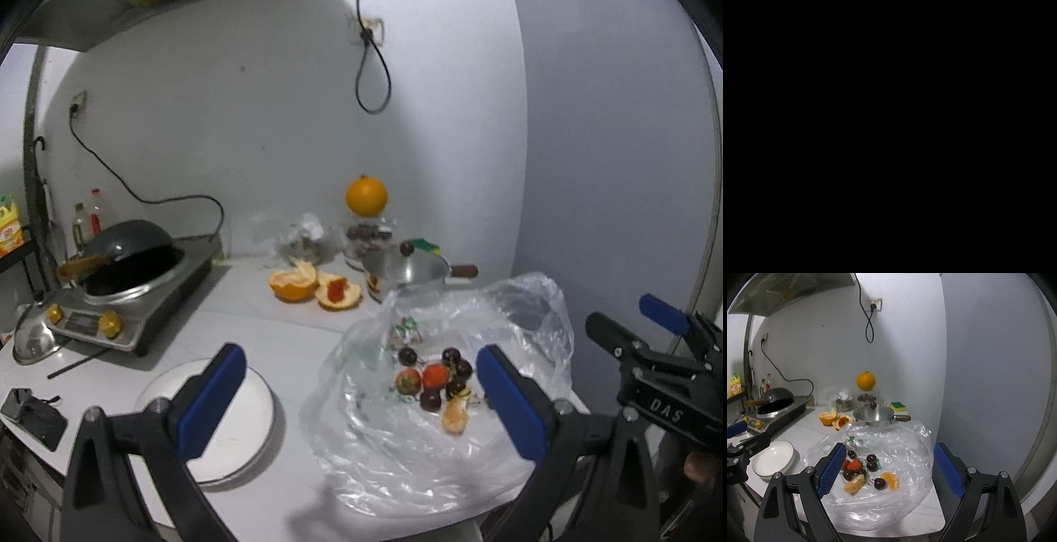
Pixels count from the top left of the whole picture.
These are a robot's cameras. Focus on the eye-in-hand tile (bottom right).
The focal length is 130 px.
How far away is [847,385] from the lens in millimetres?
740

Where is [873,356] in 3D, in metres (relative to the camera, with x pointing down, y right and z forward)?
(-0.299, -0.094, 0.687)

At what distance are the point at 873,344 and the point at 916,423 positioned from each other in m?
0.570

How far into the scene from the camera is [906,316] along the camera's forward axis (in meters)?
0.606

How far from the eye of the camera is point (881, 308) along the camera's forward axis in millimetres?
584

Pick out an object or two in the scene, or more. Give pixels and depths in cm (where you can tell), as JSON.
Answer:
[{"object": "steel pot", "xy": [874, 416], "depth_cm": 53.8}, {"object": "plate", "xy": [773, 460]}, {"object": "clear plastic bag", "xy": [892, 505]}]

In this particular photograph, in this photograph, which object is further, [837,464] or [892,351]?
[892,351]

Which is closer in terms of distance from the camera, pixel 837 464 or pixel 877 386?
pixel 837 464

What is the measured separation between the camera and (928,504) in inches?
8.15

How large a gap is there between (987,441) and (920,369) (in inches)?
22.16

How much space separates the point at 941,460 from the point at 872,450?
0.962 ft

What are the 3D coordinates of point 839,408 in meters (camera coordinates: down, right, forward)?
(-0.001, -0.284, 0.668)

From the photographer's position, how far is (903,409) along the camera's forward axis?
69.8cm

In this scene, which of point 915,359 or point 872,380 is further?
point 915,359

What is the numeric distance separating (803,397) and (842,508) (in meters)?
0.794

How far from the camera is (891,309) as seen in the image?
58.8 centimetres

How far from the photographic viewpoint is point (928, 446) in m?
0.257

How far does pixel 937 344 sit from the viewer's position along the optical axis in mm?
667
